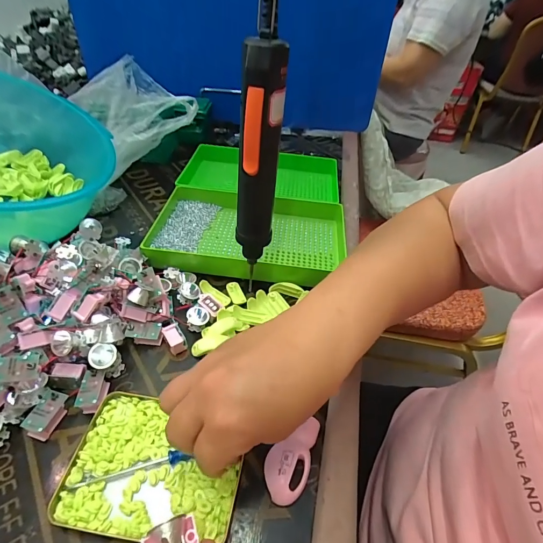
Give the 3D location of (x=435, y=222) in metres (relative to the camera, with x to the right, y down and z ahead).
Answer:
(0.156, -0.047, 0.330)

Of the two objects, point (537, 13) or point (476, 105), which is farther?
point (476, 105)

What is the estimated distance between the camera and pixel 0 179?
1.492ft

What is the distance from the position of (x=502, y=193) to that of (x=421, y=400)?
26.2cm

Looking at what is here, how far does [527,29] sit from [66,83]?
244.7cm

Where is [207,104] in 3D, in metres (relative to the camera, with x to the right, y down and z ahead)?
(-0.135, -0.353, 0.728)

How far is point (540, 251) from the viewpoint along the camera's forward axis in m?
0.239

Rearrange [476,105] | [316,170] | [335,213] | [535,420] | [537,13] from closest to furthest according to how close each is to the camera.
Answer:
[535,420] < [335,213] < [316,170] < [537,13] < [476,105]

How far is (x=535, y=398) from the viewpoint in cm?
19.6

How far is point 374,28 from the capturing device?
57.4cm

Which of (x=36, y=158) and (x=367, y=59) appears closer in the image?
(x=36, y=158)

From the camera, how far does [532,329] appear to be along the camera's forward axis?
0.232 metres

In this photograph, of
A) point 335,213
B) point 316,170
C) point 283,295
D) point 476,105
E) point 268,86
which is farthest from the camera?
point 476,105

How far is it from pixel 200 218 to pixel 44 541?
1.211ft

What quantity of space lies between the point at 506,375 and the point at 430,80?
1.142m

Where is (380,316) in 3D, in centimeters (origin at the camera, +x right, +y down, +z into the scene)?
(8.4, 3.5, 26.7)

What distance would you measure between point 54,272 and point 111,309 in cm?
6.5

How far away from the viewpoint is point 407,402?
0.441 m

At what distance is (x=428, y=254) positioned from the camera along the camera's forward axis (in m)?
0.308

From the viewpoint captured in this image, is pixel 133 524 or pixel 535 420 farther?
pixel 133 524

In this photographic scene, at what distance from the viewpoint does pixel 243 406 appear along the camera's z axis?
20.9 cm

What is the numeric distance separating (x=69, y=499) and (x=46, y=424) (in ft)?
0.203

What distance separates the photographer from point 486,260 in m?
0.287
